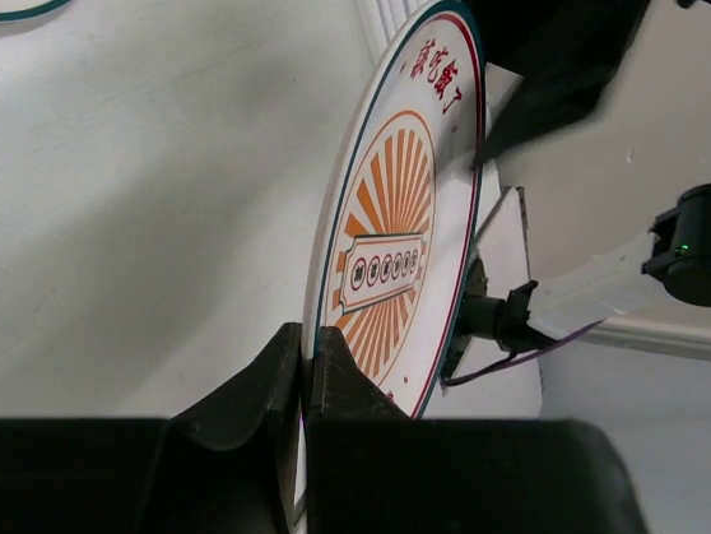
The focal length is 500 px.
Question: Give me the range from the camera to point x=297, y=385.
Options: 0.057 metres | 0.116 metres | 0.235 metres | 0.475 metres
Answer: 0.116 metres

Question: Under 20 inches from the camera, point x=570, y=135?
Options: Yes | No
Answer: No

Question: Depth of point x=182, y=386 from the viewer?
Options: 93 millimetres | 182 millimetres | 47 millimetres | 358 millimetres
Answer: 358 millimetres

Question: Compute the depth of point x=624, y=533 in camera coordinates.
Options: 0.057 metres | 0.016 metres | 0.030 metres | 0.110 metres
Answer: 0.030 metres

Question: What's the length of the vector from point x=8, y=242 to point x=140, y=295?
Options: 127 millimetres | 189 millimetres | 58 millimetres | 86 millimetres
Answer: 86 millimetres

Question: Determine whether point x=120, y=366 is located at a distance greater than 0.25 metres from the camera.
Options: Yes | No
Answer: Yes

